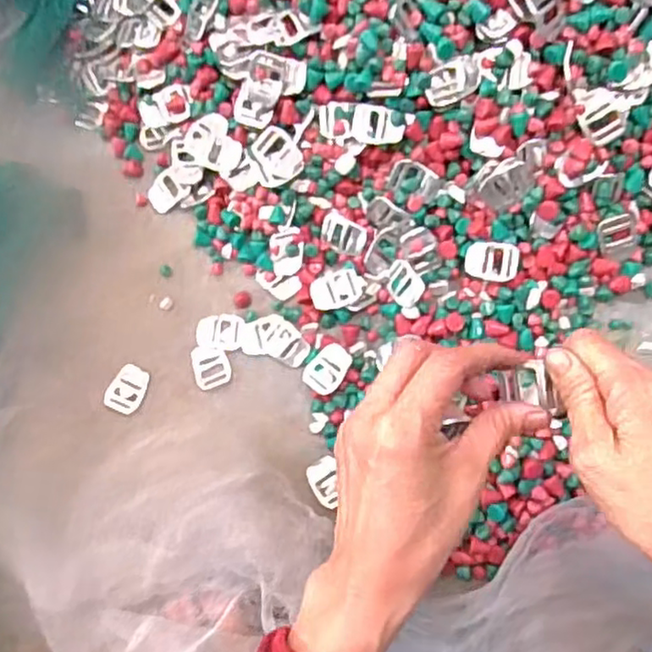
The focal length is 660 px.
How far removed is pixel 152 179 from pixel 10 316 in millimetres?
170

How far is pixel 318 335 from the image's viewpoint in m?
0.550

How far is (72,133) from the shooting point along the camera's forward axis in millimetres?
605

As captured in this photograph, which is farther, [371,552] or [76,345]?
[76,345]

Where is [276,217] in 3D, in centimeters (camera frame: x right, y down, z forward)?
(-4.1, -9.0, 55.1)

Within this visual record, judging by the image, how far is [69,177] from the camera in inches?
23.57

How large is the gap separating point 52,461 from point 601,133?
0.495 meters

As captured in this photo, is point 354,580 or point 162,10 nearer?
point 354,580

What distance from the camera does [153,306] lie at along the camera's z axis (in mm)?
573

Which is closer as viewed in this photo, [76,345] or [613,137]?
[613,137]

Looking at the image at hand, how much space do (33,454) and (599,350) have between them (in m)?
0.435

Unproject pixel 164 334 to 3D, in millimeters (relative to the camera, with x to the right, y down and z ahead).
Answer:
(-138, 8, 569)

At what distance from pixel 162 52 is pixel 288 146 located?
0.143 meters

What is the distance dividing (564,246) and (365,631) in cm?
34.9

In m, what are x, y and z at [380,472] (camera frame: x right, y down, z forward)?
(0.024, 0.063, 0.287)

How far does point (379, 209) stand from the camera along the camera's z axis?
0.542 metres

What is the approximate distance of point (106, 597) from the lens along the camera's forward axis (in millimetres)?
435

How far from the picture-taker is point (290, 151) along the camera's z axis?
53.7 cm

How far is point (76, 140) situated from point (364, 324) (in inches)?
12.26

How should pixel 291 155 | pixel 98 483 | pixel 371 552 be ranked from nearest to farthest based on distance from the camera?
pixel 371 552 → pixel 98 483 → pixel 291 155

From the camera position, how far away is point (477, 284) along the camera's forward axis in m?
0.540

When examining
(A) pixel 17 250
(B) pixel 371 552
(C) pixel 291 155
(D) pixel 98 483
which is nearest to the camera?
(B) pixel 371 552

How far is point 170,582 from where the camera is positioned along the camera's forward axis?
429 millimetres
